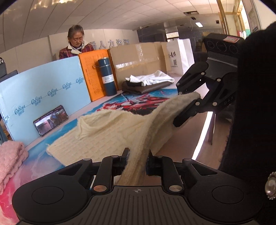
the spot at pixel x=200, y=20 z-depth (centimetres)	376.0
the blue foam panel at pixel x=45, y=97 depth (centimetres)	43.9
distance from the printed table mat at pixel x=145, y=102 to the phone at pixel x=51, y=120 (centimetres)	40.2
